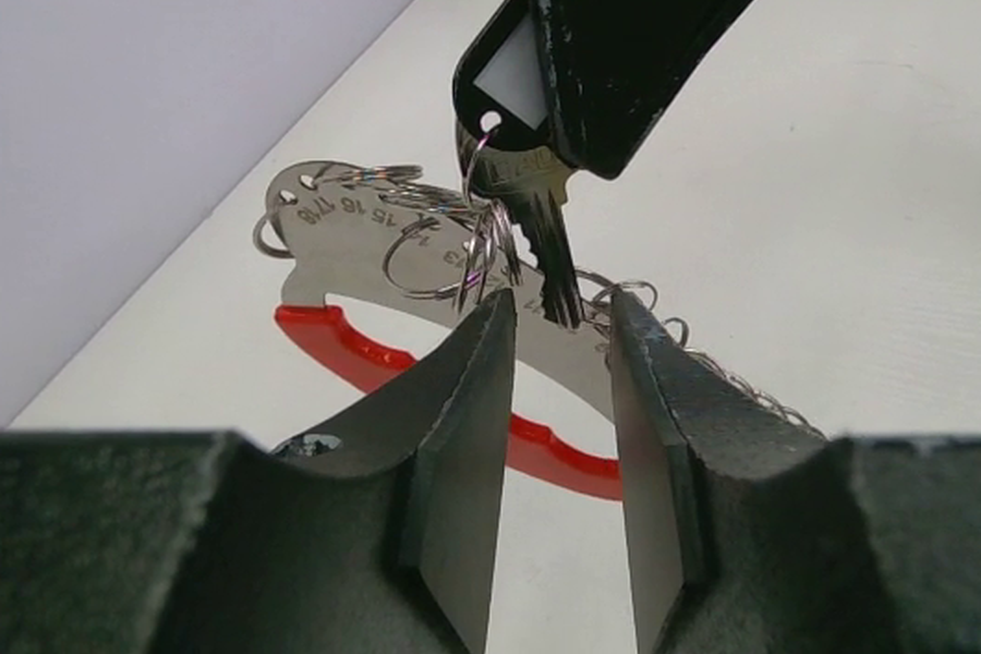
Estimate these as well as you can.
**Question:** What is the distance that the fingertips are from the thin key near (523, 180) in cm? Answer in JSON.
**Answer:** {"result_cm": 2.7}

